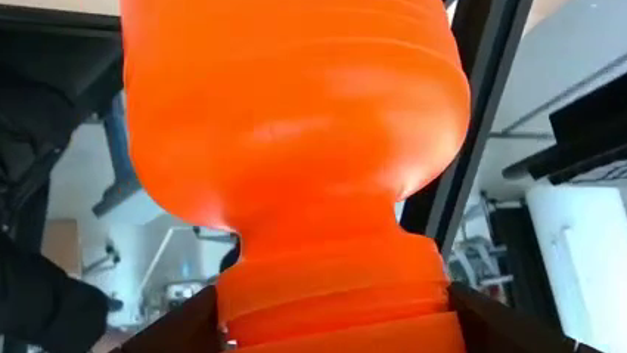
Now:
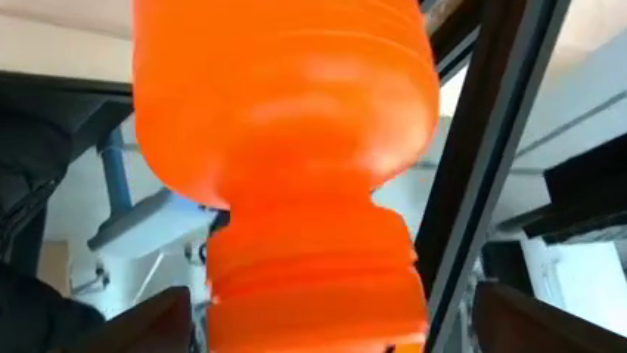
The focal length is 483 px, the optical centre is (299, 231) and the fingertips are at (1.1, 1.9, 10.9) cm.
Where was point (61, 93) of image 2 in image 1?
[62, 35]
